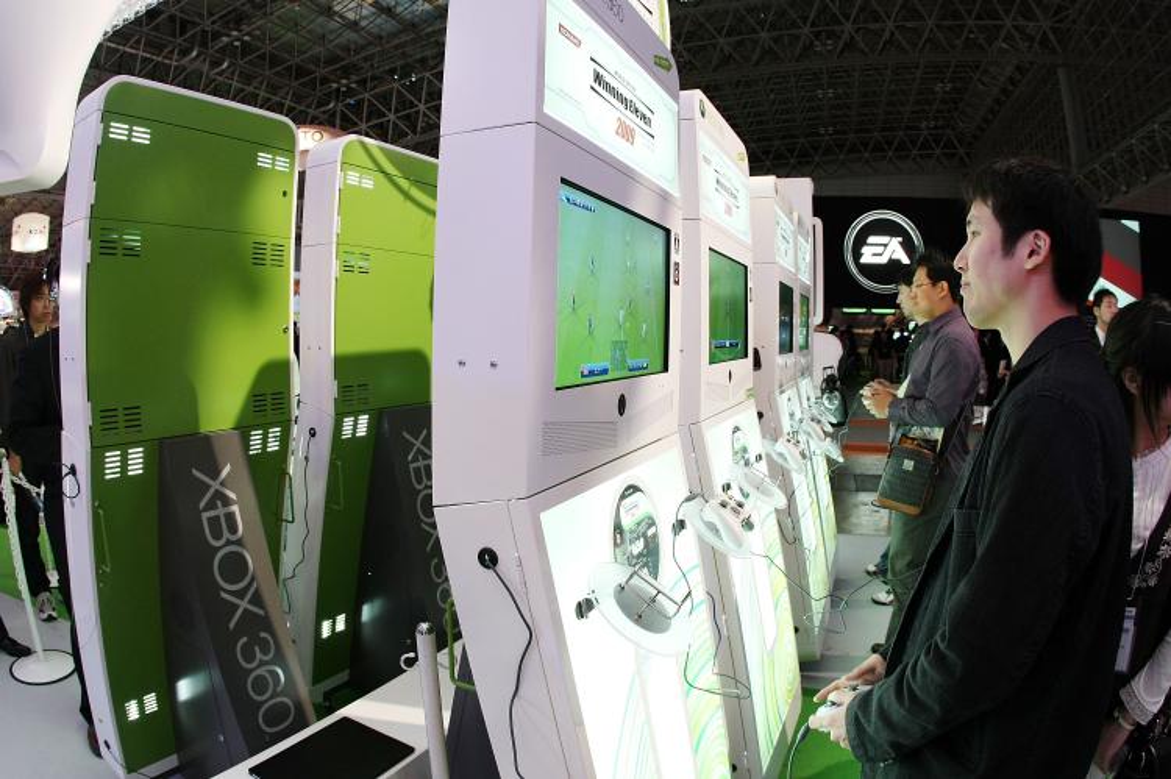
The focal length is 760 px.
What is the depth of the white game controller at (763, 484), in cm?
247.9
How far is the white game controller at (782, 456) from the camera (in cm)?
314.3
